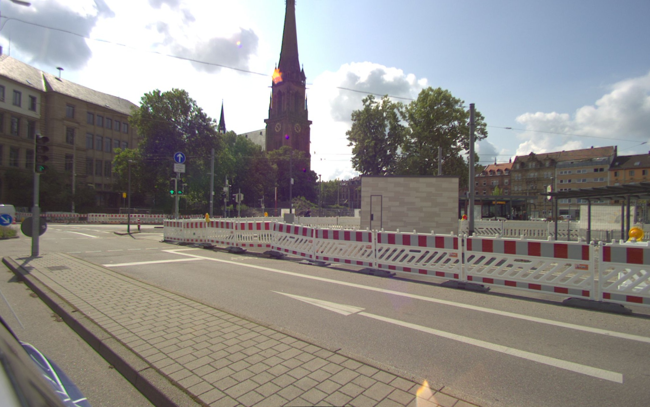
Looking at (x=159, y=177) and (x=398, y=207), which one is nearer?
(x=398, y=207)

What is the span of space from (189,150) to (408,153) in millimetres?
34473

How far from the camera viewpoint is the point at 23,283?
21.6 ft

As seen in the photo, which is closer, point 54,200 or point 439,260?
point 439,260

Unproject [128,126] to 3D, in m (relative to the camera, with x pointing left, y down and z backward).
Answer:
(38.27, -14.86, -67.68)

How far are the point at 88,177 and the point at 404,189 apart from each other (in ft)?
212

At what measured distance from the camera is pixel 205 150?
58.1 metres

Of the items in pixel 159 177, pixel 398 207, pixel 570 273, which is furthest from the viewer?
pixel 159 177

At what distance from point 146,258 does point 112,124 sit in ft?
215

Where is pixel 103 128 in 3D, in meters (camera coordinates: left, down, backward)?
(40.04, -13.32, -62.54)

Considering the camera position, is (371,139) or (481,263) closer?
(481,263)

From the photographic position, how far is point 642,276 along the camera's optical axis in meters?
9.16

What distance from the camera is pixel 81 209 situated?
46.2 metres

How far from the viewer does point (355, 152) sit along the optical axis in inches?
2175

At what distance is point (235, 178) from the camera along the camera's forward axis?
68835 mm

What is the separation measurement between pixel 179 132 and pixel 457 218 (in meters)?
50.7

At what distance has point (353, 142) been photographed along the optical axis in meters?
57.9

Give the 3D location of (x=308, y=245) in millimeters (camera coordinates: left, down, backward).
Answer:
(549, 2027, -16286)

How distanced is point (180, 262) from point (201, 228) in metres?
4.38

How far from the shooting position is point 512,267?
1068 centimetres

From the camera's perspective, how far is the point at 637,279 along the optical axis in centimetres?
879

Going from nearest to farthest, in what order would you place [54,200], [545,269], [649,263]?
[649,263], [545,269], [54,200]

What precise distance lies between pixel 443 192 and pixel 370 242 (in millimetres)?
5544
